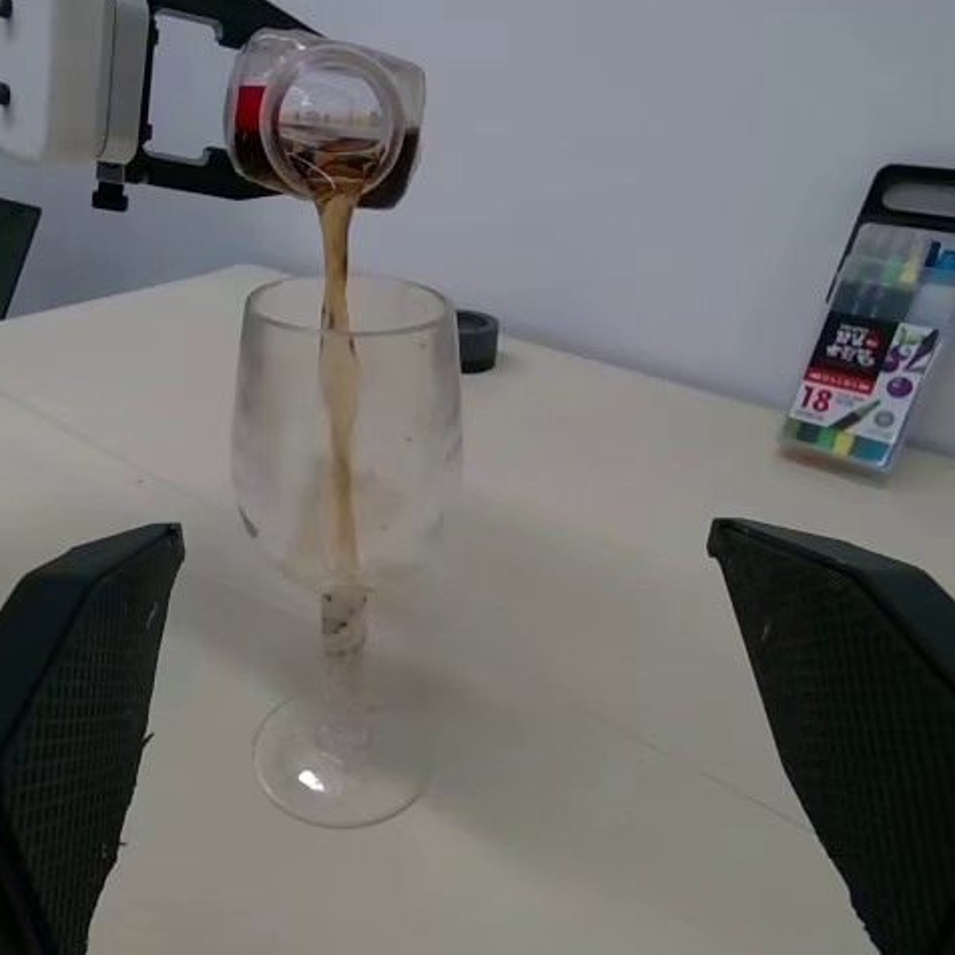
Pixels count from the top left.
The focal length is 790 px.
Operator: Before I pick it up, is the bottle wider than 9 centimetres?
Robot: nope
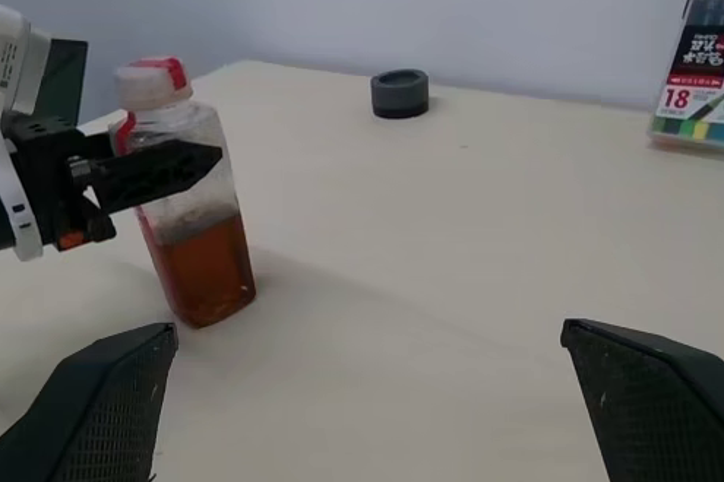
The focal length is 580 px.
Operator: Before I pick it up, is the white cap wider than 5 centimetres?
Robot: nope
